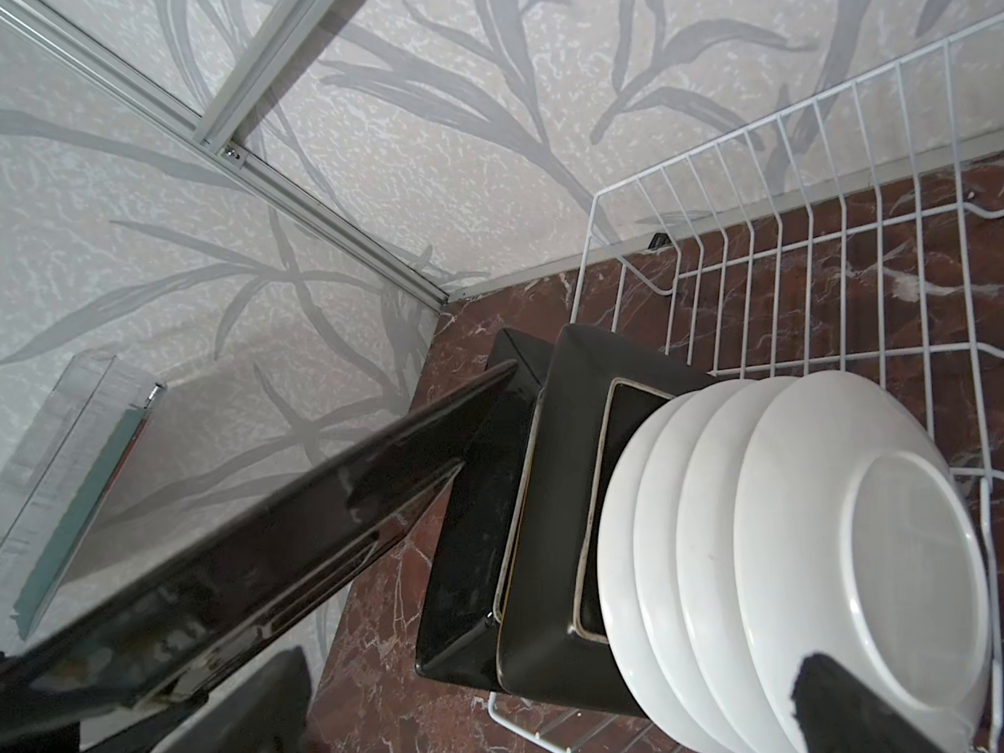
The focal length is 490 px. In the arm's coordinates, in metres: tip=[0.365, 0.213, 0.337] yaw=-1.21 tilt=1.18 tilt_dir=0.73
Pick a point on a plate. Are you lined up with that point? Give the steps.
Plate: at (657, 500)
Where the gripper would land if lowered straight down: (881, 710)
Gap right in the picture: about -0.043 m
Gap up in the picture: about 0.086 m
Picture right, in the arm's axes = (cos(yaw), sin(yaw)) = (cos(-1.21), sin(-1.21)) = (0.353, -0.936)
Picture up, in the arm's axes = (-sin(yaw), cos(yaw)) = (0.936, 0.353)
Move = gap right * picture right + gap up * picture up = -0.043 * (0.353, -0.936) + 0.086 * (0.936, 0.353) = (0.065, 0.071) m
Goal = tip + move = (0.365, 0.213) + (0.065, 0.071) = (0.430, 0.284) m
Distance to move = sqrt(0.065^2 + 0.071^2) = 0.096 m
Lined up (within 0.02 m)? 0.096 >= 0.02, so no
